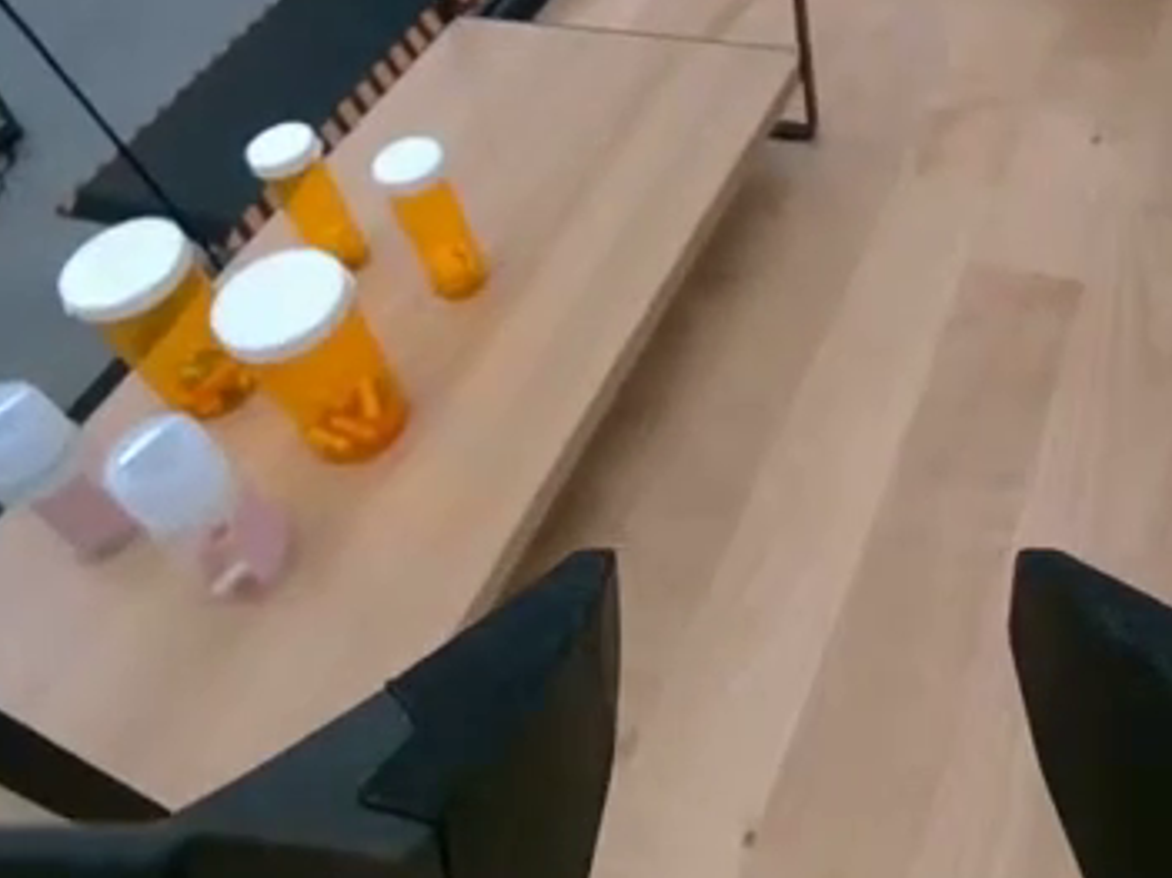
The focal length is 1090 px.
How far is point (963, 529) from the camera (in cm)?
38.1
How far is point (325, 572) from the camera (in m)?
0.357
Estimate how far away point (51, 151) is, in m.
2.248
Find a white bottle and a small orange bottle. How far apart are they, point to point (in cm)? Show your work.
White bottle: at (11, 435), depth ≈ 34.0 cm
Small orange bottle: at (412, 158), depth ≈ 39.0 cm
Difference in the image plane ≈ 15.1 cm
Depth difference = 39.0 − 34.0 = 5.0 cm
Total distance = √(difference in the image plane² + depth difference²) = √(15.1² + 5.0²) = 15.9 cm
